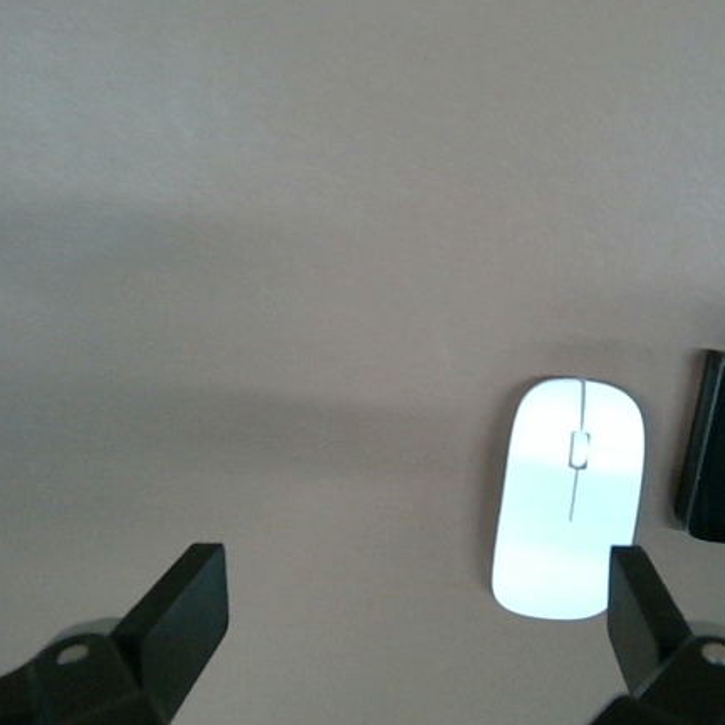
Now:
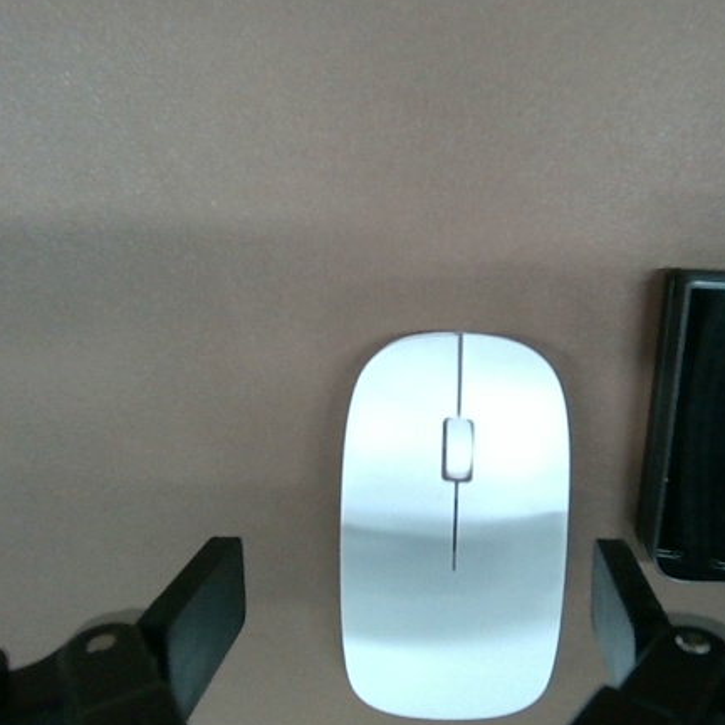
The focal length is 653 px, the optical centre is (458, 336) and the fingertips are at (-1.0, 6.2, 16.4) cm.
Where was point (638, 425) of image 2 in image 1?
[681, 443]
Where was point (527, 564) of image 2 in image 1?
[613, 522]
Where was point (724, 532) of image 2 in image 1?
out of view
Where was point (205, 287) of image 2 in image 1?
[424, 338]
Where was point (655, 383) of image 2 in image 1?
[695, 419]
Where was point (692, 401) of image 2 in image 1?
[718, 433]
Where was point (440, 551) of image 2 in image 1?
[563, 508]
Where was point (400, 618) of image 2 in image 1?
[534, 548]
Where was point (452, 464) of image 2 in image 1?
[575, 458]
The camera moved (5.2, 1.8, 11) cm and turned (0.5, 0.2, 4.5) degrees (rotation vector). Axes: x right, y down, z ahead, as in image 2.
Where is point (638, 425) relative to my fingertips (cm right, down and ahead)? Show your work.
Same point in image 1: (681, 443)
Lens distortion: small
With the camera's turn undone = (681, 443) rotated by (-0.5, -0.2, -4.5) degrees = (687, 431)
Shift in x = 687 − 638 = 49 px
Pixels from centre = 687 − 458 = 229 px
Depth = (focal length × move right − pixels from centre × move ahead) ÷ shift = (653 × 5.2 − 229 × 11) ÷ 49 = (3395.6 − 2519) ÷ 49 = 876.6 ÷ 49 = 17.9 cm
Right of the camera = (x − centre x) × depth ÷ focal length = (638 − 458) × 17.9 ÷ 653 = 4.9 cm
Down from the camera = (y − centre y) × depth ÷ focal length = (425 − 336) × 17.9 ÷ 653 = 2.4 cm
From the fingertips = (right, down, depth) − fingertips = (4.9, 2.4, 17.9) − (-1.0, 6.2, 16.4) = (5.9, -3.8, 1.5) cm
Between the fingers? no
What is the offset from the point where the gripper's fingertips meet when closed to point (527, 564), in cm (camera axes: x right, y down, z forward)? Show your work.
Same point in image 1: (613, 522)
Lens distortion: small
With the camera's turn undone = (613, 522) rotated by (-0.5, -0.2, -4.5) degrees = (625, 515)
Shift in x = 625 − 527 = 98 px
Pixels from centre = 625 − 458 = 167 px
Depth = (focal length × move right − pixels from centre × move ahead) ÷ shift = (653 × 5.2 − 167 × 11) ÷ 98 = (3395.6 − 1837) ÷ 98 = 1558.6 ÷ 98 = 15.9 cm
Right of the camera = (x − centre x) × depth ÷ focal length = (527 − 458) × 15.9 ÷ 653 = 1.7 cm
Down from the camera = (y − centre y) × depth ÷ focal length = (564 − 336) × 15.9 ÷ 653 = 5.6 cm
From the fingertips = (right, down, depth) − fingertips = (1.7, 5.6, 15.9) − (-1.0, 6.2, 16.4) = (2.7, -0.6, -0.5) cm
Between the fingers? maybe
